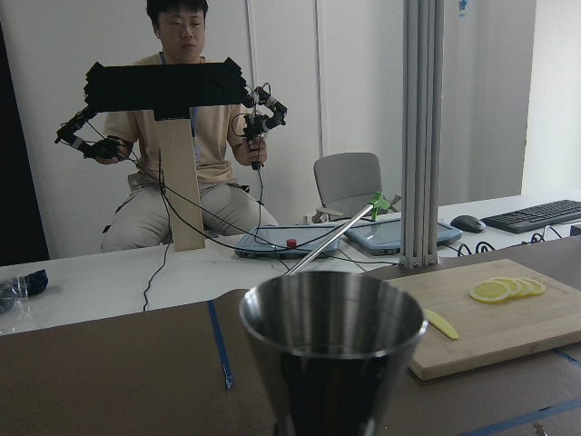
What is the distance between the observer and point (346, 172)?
237.6 cm

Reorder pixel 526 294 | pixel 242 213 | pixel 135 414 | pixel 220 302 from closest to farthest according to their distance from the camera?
1. pixel 135 414
2. pixel 526 294
3. pixel 220 302
4. pixel 242 213

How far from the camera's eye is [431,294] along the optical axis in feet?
2.160

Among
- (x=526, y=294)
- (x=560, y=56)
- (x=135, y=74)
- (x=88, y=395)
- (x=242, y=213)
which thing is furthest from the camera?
(x=560, y=56)

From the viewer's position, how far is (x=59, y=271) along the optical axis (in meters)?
1.200

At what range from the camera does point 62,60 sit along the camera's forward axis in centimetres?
221.2

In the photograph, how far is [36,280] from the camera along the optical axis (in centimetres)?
104.1

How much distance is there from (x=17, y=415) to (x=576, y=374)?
63.3 cm

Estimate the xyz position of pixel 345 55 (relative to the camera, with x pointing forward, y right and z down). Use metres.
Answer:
(2.673, 0.345, -1.041)

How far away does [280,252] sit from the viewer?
117.2cm

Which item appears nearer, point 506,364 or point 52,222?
point 506,364

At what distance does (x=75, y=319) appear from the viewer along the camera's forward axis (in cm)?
90.6

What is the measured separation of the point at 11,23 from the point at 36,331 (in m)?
2.123

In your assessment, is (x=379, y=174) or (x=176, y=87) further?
(x=379, y=174)

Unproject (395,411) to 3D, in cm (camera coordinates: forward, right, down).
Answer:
(44.1, 10.9, 20.0)

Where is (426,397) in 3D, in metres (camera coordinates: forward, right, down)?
(0.460, 0.147, 0.193)

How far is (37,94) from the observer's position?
2.209m

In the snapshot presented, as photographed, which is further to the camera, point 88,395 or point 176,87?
point 176,87

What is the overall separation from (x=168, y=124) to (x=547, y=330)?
104.0cm

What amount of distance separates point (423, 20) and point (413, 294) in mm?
442

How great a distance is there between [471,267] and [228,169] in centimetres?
121.2

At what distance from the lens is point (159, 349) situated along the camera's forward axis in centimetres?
58.5

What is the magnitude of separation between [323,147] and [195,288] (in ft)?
6.269
